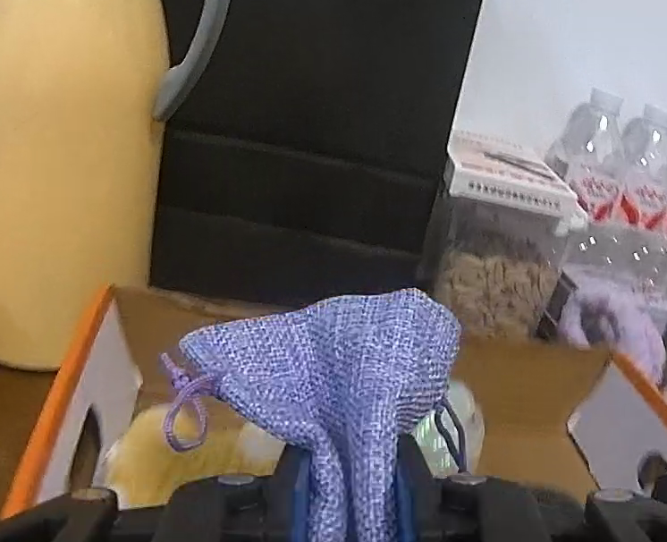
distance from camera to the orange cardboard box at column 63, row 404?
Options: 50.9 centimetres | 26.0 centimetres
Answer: 26.0 centimetres
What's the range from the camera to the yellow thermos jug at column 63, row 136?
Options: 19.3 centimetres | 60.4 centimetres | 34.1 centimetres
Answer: 34.1 centimetres
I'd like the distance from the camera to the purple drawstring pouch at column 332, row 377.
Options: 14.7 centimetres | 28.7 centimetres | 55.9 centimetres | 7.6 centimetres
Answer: 14.7 centimetres
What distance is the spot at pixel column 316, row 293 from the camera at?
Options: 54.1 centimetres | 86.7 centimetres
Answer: 54.1 centimetres
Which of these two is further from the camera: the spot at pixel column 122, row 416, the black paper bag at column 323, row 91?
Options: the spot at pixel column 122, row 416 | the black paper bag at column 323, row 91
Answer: the black paper bag at column 323, row 91
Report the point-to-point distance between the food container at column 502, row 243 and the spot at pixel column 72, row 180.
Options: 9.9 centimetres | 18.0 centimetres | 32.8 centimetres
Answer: 32.8 centimetres
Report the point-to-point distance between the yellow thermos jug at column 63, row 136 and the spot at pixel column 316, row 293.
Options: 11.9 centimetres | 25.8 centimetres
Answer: 25.8 centimetres
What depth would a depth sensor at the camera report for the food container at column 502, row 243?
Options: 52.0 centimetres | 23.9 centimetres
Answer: 52.0 centimetres
